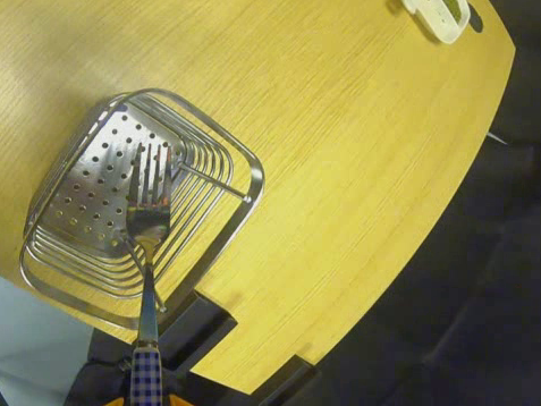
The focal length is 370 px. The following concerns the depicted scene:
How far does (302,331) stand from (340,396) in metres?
0.376

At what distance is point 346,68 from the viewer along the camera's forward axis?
0.307 m

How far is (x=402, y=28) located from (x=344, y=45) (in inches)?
3.92

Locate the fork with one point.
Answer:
(146, 288)

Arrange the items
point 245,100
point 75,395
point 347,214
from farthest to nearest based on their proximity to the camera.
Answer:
point 75,395
point 347,214
point 245,100

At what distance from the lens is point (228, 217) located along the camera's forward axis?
0.929ft

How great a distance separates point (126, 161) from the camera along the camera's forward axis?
0.745 feet

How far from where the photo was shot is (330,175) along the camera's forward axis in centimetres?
32.8

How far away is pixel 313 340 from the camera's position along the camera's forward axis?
384 millimetres

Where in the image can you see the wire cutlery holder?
(209, 209)

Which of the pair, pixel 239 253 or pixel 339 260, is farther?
pixel 339 260

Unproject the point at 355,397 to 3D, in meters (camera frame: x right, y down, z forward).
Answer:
(0.195, 0.407, 0.619)

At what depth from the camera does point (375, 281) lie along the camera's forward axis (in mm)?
401

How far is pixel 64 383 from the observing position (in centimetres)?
84.9

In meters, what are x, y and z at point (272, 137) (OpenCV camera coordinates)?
(0.004, -0.058, 0.287)

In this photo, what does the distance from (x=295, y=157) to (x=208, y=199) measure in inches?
3.37

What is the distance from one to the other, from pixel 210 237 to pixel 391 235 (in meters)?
0.213

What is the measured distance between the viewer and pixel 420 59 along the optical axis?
357 mm

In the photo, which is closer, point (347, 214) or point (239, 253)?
point (239, 253)
